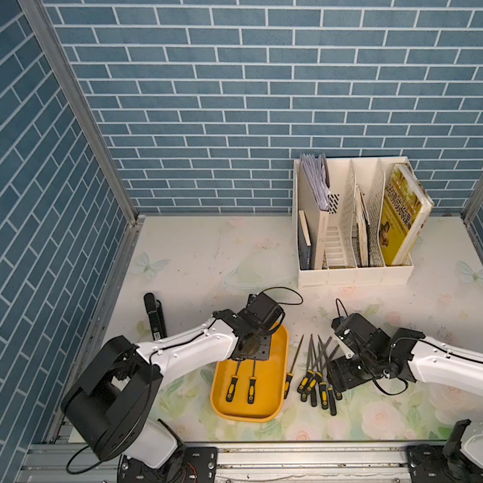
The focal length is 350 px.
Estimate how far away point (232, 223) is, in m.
1.216
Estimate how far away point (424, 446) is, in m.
0.754
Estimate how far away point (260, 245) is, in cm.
115.5
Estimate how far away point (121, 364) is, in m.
0.488
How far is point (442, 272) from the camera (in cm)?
108.6
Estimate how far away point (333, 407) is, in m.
0.825
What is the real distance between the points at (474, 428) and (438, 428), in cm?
18.0
